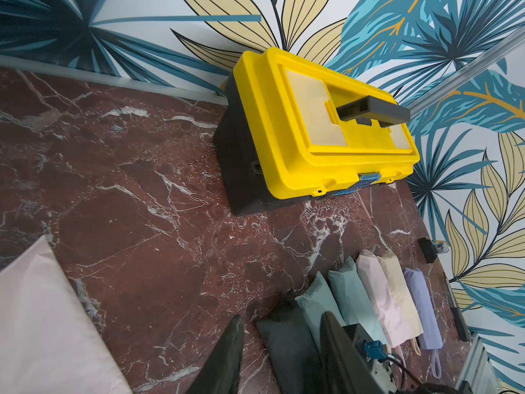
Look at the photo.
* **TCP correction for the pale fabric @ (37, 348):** Left 21.5 centimeters and down 10.9 centimeters.
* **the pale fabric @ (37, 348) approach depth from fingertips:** 5.3 centimeters.
